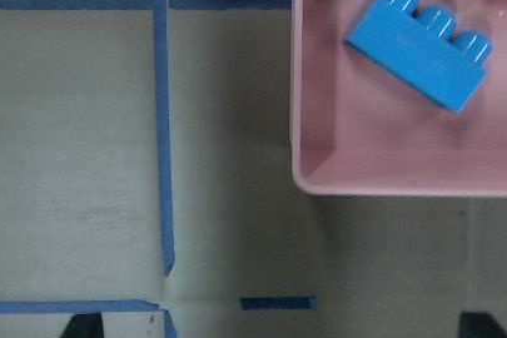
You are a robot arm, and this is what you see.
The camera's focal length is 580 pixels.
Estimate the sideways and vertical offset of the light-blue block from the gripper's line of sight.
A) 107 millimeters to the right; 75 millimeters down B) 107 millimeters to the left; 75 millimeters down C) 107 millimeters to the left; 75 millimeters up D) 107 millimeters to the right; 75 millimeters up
D)
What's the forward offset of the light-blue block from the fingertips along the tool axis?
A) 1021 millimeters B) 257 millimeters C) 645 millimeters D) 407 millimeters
B)
